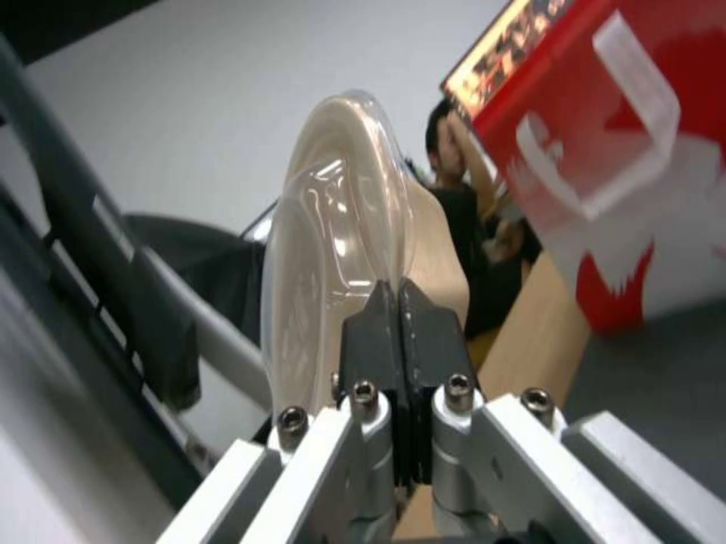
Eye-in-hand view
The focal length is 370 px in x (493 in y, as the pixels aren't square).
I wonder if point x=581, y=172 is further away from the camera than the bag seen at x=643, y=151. yes
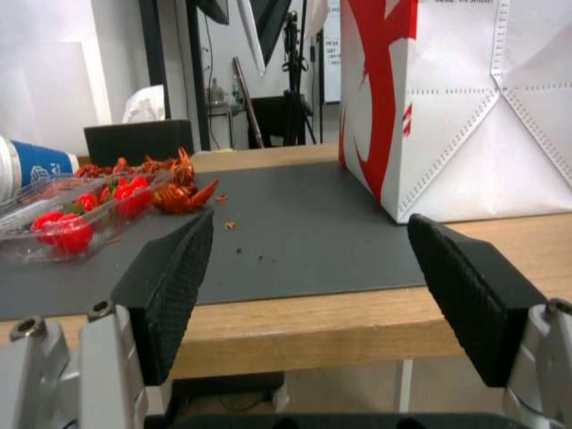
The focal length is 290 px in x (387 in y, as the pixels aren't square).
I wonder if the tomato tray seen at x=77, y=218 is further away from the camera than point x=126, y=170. no
